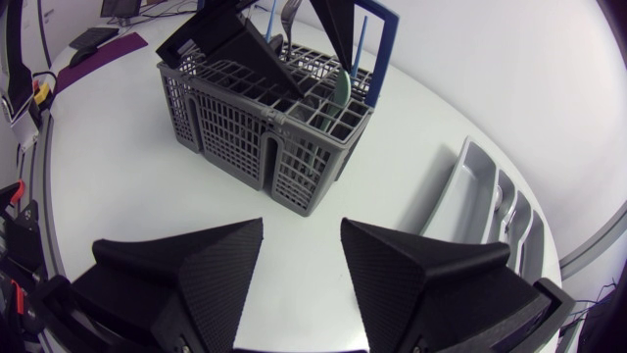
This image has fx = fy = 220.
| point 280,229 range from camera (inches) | 9.0 |
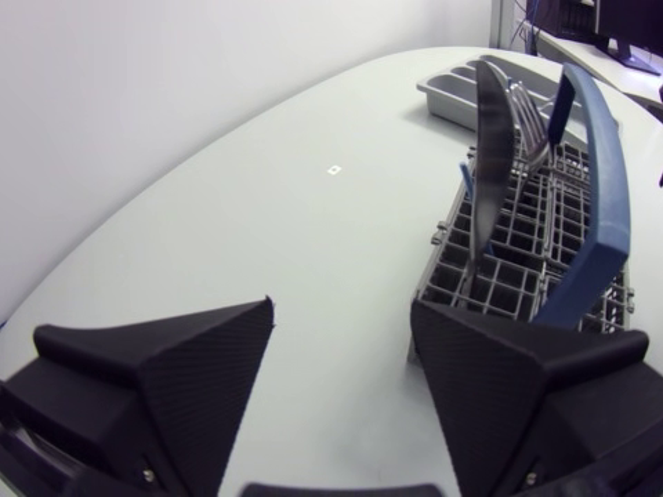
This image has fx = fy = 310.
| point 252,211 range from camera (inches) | 16.3 |
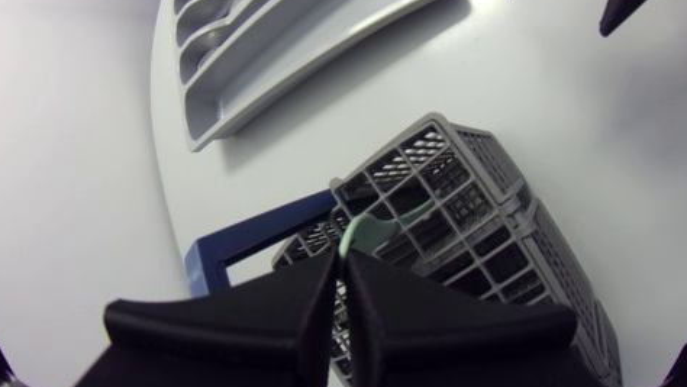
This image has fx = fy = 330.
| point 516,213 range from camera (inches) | 4.7 |
